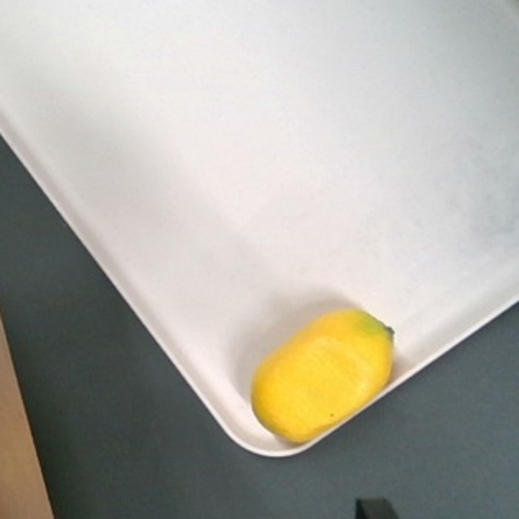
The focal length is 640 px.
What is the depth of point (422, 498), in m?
0.361
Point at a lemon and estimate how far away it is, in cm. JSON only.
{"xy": [328, 373], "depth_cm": 32.0}
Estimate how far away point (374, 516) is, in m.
0.128
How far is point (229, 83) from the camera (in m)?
0.360
